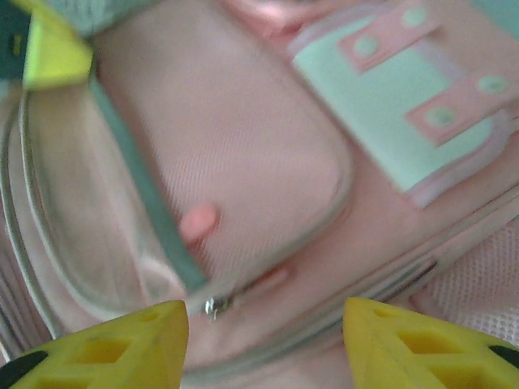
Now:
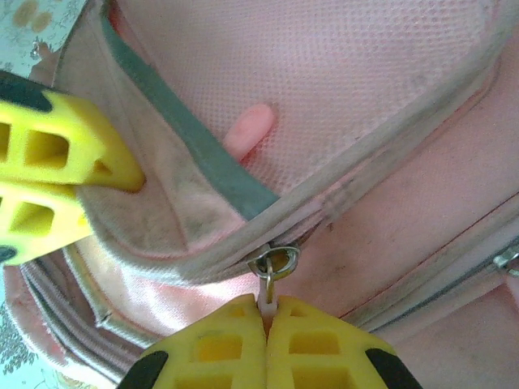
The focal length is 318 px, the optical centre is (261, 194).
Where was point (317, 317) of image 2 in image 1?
on the gripper
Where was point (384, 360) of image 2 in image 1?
on the gripper
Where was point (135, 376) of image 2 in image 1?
on the gripper
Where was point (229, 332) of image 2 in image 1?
on the gripper
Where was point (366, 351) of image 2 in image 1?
on the gripper
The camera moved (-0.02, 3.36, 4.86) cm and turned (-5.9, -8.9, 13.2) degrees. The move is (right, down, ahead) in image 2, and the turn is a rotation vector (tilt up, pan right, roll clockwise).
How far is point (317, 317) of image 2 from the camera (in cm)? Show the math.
Match in image 1: it moves with the camera, so can't triangulate
Depth by eye ≈ 7.7 cm
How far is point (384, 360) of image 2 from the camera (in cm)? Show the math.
Match in image 1: it moves with the camera, so can't triangulate
Depth by eye ≈ 5.9 cm
